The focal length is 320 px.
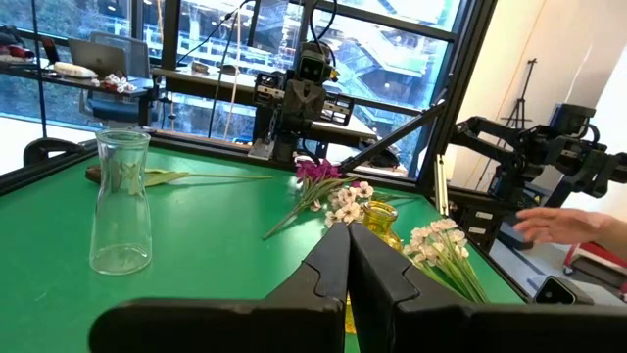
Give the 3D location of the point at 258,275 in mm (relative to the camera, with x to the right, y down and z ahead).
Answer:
(-72, 118, 394)

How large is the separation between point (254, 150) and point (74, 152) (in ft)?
1.265

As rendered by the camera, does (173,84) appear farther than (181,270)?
Yes

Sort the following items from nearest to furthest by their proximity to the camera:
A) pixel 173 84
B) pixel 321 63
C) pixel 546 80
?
pixel 321 63 → pixel 173 84 → pixel 546 80

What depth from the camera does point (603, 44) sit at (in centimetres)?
299.0

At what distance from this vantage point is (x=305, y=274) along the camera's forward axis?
6.9cm

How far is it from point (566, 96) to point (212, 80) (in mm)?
3567

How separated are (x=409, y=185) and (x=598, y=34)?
11.507ft

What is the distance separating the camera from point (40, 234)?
37.7cm

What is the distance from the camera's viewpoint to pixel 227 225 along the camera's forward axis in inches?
19.36

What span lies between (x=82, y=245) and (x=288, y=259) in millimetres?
250

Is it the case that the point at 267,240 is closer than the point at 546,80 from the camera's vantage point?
Yes

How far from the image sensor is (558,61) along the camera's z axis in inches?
122.04

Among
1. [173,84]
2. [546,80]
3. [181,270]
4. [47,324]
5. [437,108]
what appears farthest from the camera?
[546,80]

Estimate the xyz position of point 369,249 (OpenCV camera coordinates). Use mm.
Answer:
(14, 19, 86)

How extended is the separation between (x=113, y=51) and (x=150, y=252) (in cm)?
302.5

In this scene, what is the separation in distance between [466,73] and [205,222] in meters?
0.679

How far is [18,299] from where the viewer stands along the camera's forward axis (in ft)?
0.942

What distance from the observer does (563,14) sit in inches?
117.82

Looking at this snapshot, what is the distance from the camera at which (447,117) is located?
2.604 feet

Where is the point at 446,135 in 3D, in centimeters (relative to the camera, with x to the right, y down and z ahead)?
(33.4, -11.3, 81.2)

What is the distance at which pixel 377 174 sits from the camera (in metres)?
0.889

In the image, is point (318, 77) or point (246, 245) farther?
point (318, 77)
